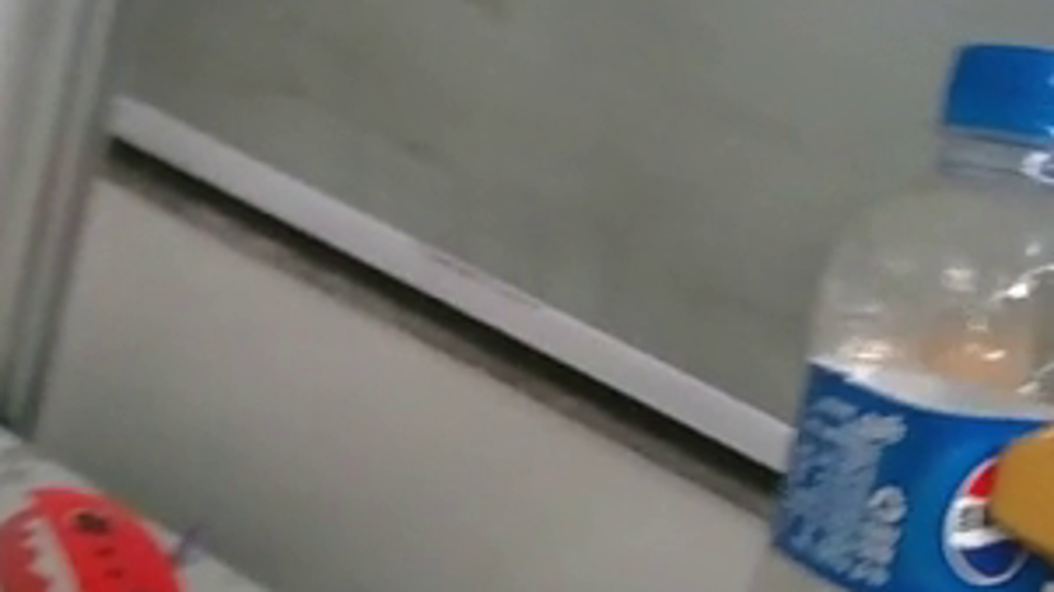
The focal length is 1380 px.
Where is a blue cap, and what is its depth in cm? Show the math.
Position in the image: (1034, 96)
Opposite edges: (1017, 139), (1033, 46)
Size in the image = sqrt((1033 - 1017)^2 + (139 - 46)^2) = 94 px
Physical size ≈ 1.8 cm
Depth = focal length * physical size / size in the image = 1380 * 1.8 / 94 = 26.4 cm
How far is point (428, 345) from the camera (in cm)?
91.7
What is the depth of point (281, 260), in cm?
94.0
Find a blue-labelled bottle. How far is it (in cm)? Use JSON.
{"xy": [964, 313], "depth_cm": 27.0}
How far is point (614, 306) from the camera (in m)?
0.841
